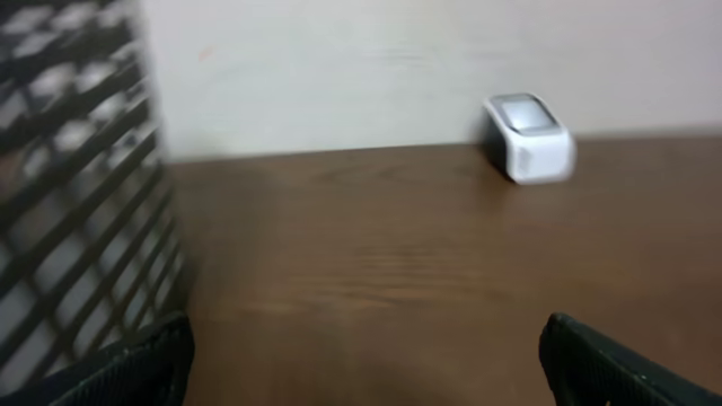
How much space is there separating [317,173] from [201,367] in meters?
0.32

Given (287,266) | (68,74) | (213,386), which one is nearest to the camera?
(68,74)

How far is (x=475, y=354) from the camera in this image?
0.901 feet

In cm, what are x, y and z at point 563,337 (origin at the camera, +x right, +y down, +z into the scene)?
(4.7, 3.1, 8.5)

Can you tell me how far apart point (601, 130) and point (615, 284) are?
394 mm

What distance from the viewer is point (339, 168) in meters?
0.56

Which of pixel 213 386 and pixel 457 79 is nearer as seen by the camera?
pixel 213 386

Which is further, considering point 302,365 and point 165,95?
point 165,95

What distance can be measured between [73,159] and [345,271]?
0.24 m

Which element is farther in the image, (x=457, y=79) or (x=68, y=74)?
(x=457, y=79)

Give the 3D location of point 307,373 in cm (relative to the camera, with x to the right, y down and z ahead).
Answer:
(-4.1, 12.5, 26.7)

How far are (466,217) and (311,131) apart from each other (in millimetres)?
298

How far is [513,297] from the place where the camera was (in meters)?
0.32

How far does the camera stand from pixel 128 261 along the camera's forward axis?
0.737 ft

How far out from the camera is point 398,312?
31.2 centimetres

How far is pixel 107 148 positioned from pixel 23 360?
10.9cm

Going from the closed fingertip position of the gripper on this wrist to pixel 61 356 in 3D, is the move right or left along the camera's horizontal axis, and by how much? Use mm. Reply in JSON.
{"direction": "left", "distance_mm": 139}

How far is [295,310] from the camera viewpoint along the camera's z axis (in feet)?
1.05

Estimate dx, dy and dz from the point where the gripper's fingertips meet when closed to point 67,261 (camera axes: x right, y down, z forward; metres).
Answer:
(-0.138, -0.006, 0.075)

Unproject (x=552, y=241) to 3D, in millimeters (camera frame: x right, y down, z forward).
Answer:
(198, 41, 384)

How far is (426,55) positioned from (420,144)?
0.14 metres

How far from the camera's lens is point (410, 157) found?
576 mm

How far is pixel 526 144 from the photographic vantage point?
46.5cm

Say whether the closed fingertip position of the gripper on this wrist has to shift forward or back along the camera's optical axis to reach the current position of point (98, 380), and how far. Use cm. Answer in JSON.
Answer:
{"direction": "back", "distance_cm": 3.2}

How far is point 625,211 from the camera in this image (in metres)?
0.43

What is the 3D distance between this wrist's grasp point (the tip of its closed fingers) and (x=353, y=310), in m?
0.23

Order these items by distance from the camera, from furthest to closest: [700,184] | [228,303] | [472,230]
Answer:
[700,184] > [472,230] > [228,303]
